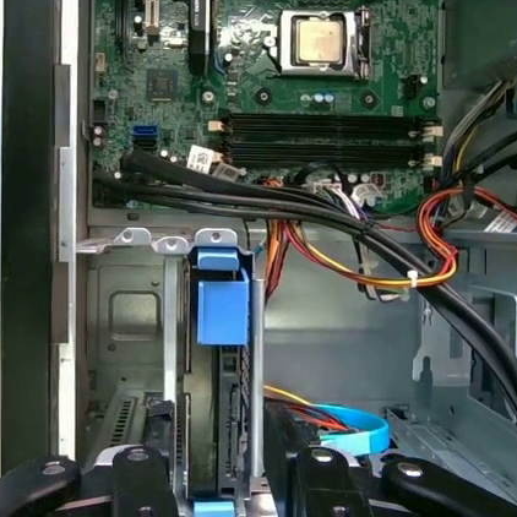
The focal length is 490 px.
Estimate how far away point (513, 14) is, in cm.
27.9
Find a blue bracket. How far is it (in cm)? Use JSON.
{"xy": [223, 299], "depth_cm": 19.9}
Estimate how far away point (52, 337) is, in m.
0.18
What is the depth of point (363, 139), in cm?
34.0
